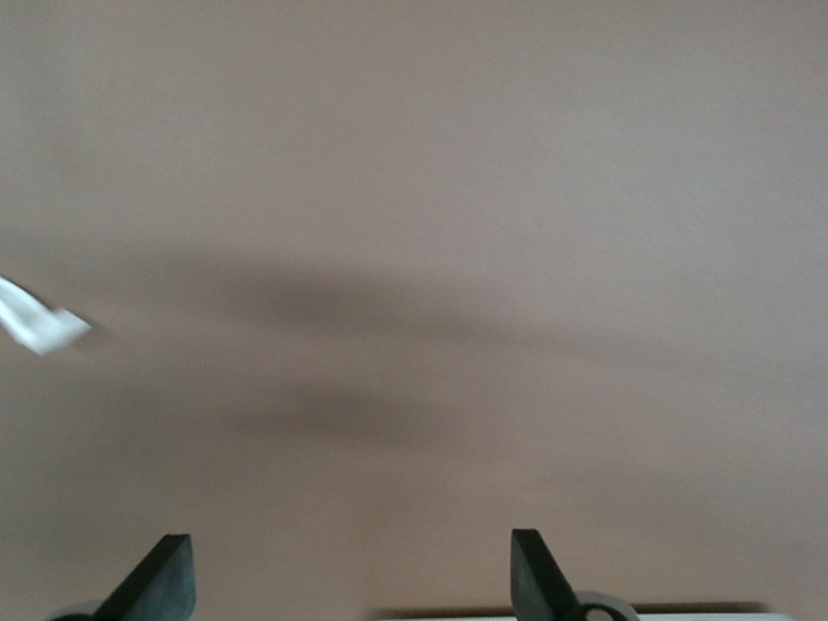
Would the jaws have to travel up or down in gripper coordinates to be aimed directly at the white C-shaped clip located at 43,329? up
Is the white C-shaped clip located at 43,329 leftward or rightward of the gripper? left
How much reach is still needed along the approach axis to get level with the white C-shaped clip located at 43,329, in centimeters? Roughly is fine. 18 centimeters
